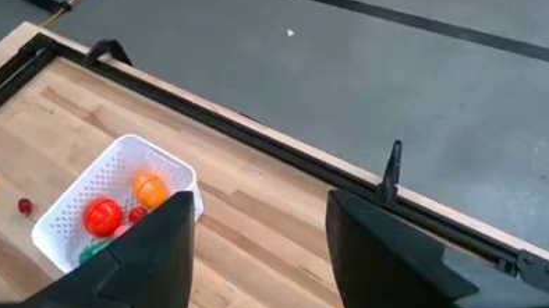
From the camera, how far is the spot at pixel (361,179)?
0.633 meters.

What's the camera's distance to the spot at pixel (432,74)?
1.911 meters.

Is the spot at pixel (453,138) in front of the spot at pixel (271,20), as seen from the camera? Reply YES or NO.
YES.

which is deeper the spot at pixel (298,213) or the spot at pixel (406,252)
The spot at pixel (298,213).

The spot at pixel (137,258) and the spot at pixel (453,138): distance?
1.786 meters.

How far away from the viewer does the spot at pixel (137,258) sit?
0.069 meters.

